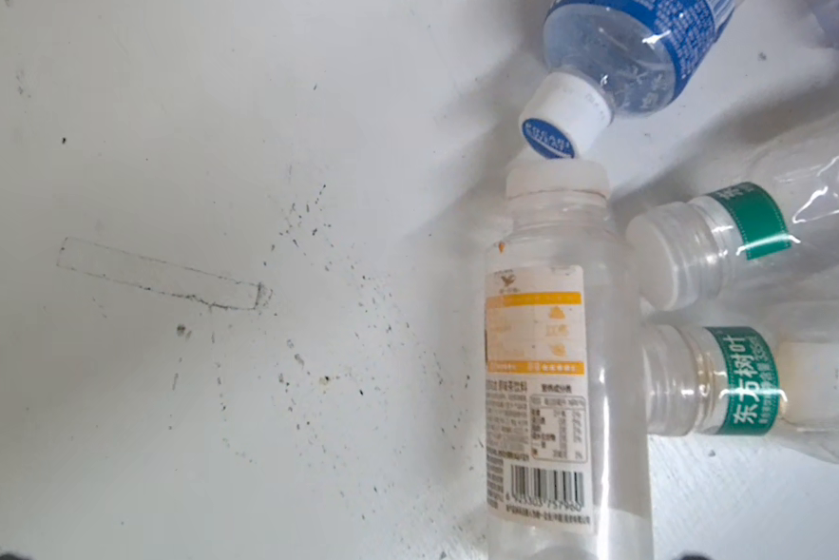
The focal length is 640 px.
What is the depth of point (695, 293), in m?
0.254
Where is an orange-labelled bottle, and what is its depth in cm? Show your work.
Position in the image: (554, 395)
Opposite edges: (484, 390), (646, 384)
Size in pixels = √((646 − 484)² + (390 − 384)²) = 162 px
True size ≈ 5.6 cm
Distance = focal length × true size ÷ size in pixels = 640 × 5.6 ÷ 162 = 22.1 cm
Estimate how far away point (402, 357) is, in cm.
27.1
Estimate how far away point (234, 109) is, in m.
0.282
